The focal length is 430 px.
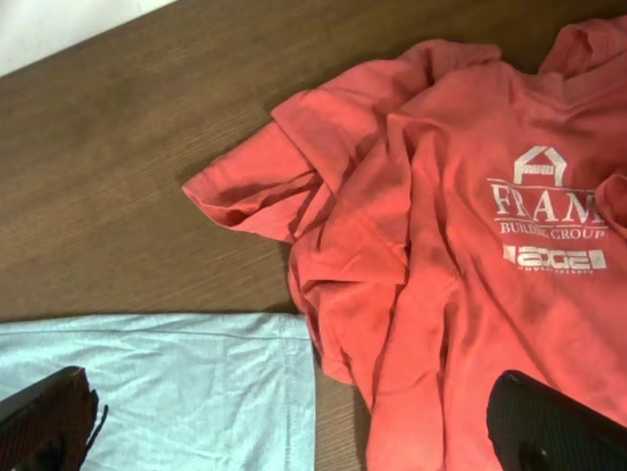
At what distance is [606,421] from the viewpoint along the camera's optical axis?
0.233 ft

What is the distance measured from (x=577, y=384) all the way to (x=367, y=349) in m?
0.150

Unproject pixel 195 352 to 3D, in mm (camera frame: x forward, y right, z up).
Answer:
(325, -90, -89)

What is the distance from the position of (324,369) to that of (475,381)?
10.8 cm

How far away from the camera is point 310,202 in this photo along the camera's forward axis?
320mm

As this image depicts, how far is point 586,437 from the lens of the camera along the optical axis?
2.70 inches

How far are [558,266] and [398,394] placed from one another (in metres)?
0.148

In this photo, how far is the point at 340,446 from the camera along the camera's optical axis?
32.5 cm

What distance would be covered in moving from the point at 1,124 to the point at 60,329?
0.567 ft

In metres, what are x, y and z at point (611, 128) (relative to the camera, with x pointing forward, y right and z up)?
(0.330, 0.222, 0.080)

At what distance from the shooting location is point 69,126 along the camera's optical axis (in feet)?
1.092

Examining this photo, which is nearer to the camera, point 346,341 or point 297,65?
point 346,341

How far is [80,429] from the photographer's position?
0.288 feet

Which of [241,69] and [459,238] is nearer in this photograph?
[459,238]

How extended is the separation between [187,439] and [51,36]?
0.328 m

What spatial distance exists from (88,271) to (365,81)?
0.260 meters

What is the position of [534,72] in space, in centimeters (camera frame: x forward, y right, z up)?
(34.7, 17.5, 12.9)

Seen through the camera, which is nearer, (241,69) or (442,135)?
(442,135)

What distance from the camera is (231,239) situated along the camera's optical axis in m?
0.332

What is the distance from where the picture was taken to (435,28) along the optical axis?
0.348m

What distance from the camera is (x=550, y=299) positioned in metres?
0.315
